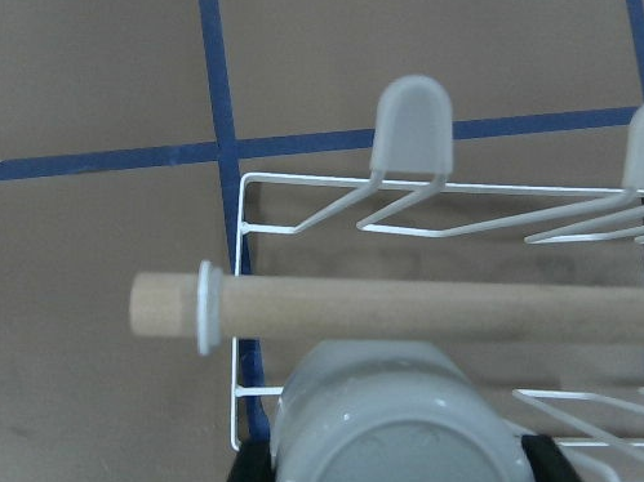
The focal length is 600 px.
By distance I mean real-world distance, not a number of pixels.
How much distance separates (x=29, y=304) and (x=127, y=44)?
137 millimetres

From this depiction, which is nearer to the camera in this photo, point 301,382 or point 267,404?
point 301,382

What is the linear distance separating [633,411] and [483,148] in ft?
0.52

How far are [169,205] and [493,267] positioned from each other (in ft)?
0.55

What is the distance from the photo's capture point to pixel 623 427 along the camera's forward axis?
0.30m

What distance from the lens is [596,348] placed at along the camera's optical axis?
1.001ft

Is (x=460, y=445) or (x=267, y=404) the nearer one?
(x=460, y=445)

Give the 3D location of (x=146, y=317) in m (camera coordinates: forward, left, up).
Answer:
(0.124, 0.036, -0.016)

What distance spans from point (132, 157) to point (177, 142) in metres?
0.02

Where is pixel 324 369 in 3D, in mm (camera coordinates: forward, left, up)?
(157, -1, -34)

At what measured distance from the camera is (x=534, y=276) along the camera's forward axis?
0.31m

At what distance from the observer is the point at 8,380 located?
28.4 centimetres

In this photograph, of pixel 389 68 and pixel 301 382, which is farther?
pixel 389 68

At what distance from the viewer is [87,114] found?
0.30 metres

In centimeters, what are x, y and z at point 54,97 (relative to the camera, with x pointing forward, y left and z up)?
(30.2, 13.1, 7.1)

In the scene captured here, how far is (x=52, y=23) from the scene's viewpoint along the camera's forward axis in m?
0.31

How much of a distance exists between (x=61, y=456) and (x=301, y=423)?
0.632ft

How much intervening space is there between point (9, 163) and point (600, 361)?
1.022ft

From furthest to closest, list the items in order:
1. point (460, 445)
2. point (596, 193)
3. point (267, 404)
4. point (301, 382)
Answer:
point (596, 193), point (267, 404), point (301, 382), point (460, 445)

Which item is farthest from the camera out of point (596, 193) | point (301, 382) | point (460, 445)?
point (596, 193)

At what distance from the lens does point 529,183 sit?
31.3 cm

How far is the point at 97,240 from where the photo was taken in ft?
0.97

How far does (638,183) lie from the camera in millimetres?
153
